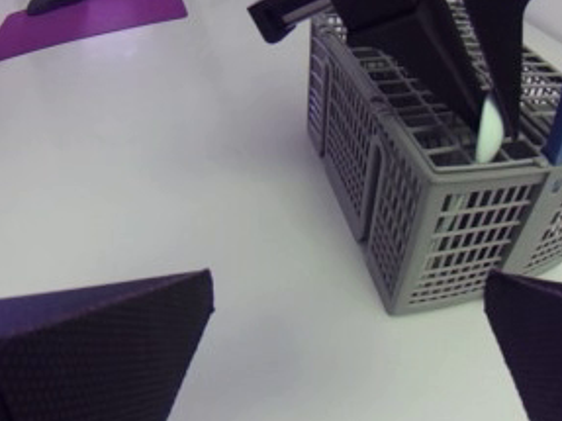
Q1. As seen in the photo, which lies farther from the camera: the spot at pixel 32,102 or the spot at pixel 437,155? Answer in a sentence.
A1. Of the spot at pixel 32,102 and the spot at pixel 437,155, the one farther from the camera is the spot at pixel 32,102.

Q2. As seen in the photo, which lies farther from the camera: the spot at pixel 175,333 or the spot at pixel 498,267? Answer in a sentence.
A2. Of the spot at pixel 175,333 and the spot at pixel 498,267, the one farther from the camera is the spot at pixel 498,267.

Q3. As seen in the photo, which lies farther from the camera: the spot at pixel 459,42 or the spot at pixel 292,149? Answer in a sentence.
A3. Of the spot at pixel 459,42 and the spot at pixel 292,149, the one farther from the camera is the spot at pixel 292,149.

